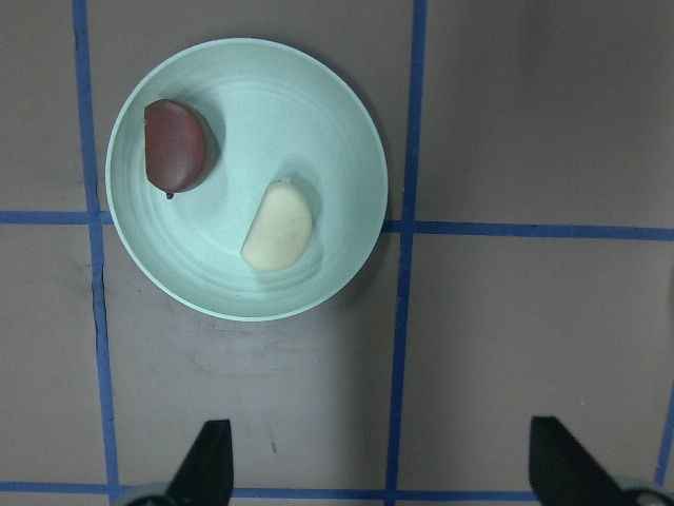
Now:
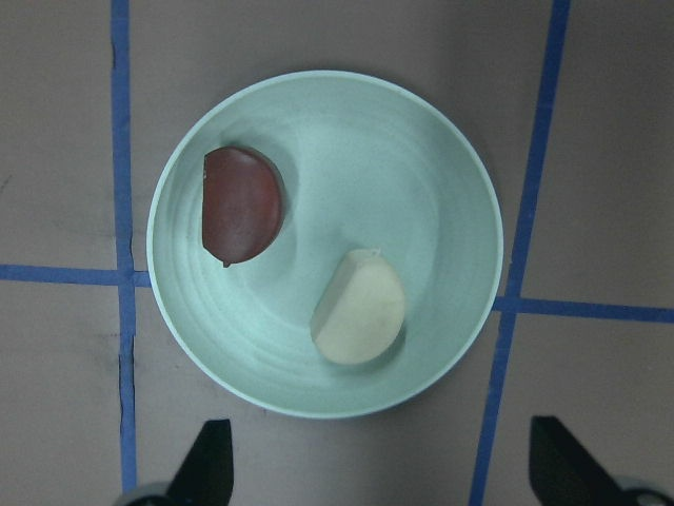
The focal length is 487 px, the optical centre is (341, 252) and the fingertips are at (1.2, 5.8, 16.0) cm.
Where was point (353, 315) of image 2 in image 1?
[269, 229]
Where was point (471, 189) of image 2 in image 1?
[360, 129]
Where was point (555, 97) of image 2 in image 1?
[424, 54]
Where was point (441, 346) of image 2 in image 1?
[349, 259]
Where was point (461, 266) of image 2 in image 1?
[361, 193]
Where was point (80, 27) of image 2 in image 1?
[49, 18]
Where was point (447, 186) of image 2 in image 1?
[343, 129]
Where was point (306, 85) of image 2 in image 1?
[224, 51]
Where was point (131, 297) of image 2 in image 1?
[99, 233]
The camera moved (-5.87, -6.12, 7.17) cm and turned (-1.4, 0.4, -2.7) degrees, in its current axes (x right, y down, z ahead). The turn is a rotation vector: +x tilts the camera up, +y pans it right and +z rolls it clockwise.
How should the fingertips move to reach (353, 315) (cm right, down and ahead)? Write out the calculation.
Match in image 1: (269, 229)
Lens distortion: small
With the camera's turn undone = (269, 229) rotated by (1.4, -0.4, 2.7) degrees = (267, 214)
Disparity in y = 214 - 315 = -101 px
Pixels from centre = 214 - 252 = -38 px
Depth = (focal length * move down - pixels from centre * move ahead) / disparity = (487 * (-6.12) - (-38) * 7.17) / (-101) = (-2980.44 - (-272.46)) / (-101) = -2707.98 / (-101) = 26.8 cm
Right of the camera = (x - centre x) * depth / focal length = (353 - 341) * 26.8 / 487 = 0.7 cm
Down from the camera = (y - centre y) * depth / focal length = (315 - 252) * 26.8 / 487 = 3.5 cm
From the fingertips = (right, down, depth) - fingertips = (0.7, 3.5, 26.8) - (1.2, 5.8, 16.0) = (-0.5, -2.3, 10.8) cm
Between the fingers? no
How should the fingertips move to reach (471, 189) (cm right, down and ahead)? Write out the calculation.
Match in image 1: (360, 129)
Lens distortion: small
With the camera's turn undone = (360, 129) rotated by (1.4, -0.4, 2.7) degrees = (363, 117)
Disparity in x = 363 - 471 = -108 px
Pixels from centre = 363 - 341 = 22 px
Depth = (focal length * move right - pixels from centre * move ahead) / disparity = (487 * (-5.87) - 22 * 7.17) / (-108) = (-2858.69 - 157.74) / (-108) = -3016.43 / (-108) = 27.9 cm
Right of the camera = (x - centre x) * depth / focal length = (471 - 341) * 27.9 / 487 = 7.4 cm
Down from the camera = (y - centre y) * depth / focal length = (189 - 252) * 27.9 / 487 = -3.6 cm
From the fingertips = (right, down, depth) - fingertips = (7.4, -3.6, 27.9) - (1.2, 5.8, 16.0) = (6.2, -9.4, 11.9) cm
Between the fingers? no
